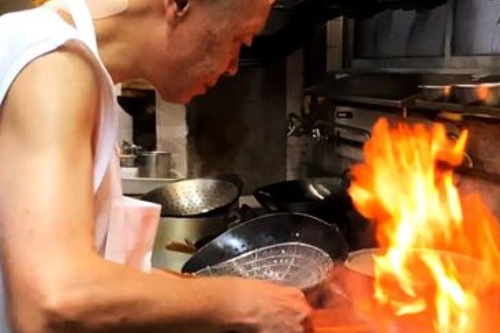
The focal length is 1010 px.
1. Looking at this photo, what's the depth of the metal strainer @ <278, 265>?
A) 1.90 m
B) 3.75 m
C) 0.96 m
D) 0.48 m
A
